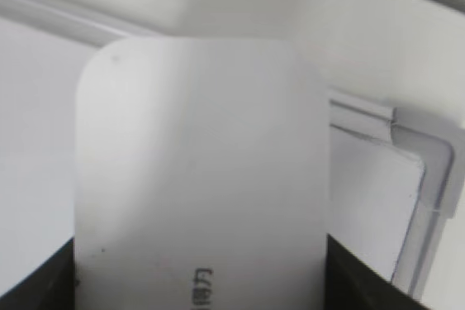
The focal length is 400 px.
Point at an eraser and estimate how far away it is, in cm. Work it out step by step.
Pixel: (199, 212)
Opposite edges: (75, 210), (325, 212)
Apparent span = sqrt((325 - 75)^2 + (212 - 210)^2) = 250 px
Actual span: about 5.8 cm
Depth = focal length * actual span / apparent span = 400 * 5.8 / 250 = 9.3 cm
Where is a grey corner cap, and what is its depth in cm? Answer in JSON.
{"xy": [438, 145], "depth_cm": 22.7}
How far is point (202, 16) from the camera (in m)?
0.221
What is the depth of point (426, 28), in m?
0.224
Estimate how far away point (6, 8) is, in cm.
21.5
